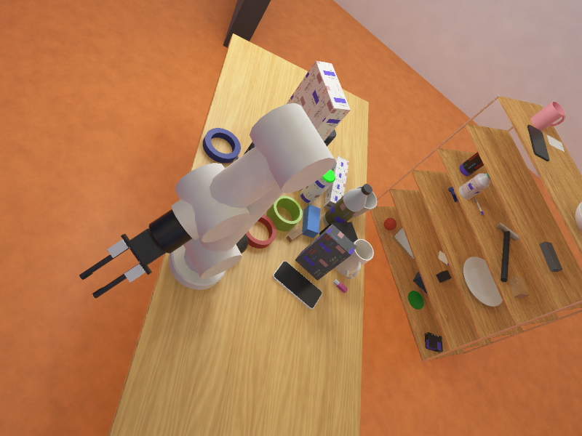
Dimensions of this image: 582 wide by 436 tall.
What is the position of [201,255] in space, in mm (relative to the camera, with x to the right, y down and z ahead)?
(-202, 85, 1084)

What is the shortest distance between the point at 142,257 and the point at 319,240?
499 mm

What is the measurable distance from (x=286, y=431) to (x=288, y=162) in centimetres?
67.1

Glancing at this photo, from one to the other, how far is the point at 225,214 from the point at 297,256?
50.3 cm

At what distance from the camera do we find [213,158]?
1.403 meters

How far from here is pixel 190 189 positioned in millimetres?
915

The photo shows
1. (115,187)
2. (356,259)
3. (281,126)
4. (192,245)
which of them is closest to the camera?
(281,126)

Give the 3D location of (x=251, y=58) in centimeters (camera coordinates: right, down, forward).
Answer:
(-14.2, -57.1, 171.2)

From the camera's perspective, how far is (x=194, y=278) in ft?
3.805

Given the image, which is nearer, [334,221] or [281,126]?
[281,126]

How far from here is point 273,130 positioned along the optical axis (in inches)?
32.15

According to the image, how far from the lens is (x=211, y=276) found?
1.156 m

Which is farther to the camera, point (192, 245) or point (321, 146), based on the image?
point (192, 245)

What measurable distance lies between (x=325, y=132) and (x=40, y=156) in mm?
1163

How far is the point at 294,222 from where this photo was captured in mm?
1373

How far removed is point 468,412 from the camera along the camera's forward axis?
87.64 inches

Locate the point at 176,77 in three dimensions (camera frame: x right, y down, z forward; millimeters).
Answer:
(-572, -702, 2390)

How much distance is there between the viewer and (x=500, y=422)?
2.286 meters

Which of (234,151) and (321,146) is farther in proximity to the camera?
(234,151)

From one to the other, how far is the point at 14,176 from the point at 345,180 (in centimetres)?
122.0

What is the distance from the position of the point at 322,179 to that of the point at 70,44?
59.50 inches

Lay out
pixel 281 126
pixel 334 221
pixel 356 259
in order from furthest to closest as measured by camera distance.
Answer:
pixel 334 221 > pixel 356 259 > pixel 281 126

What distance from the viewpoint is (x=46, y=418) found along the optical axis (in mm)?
1460
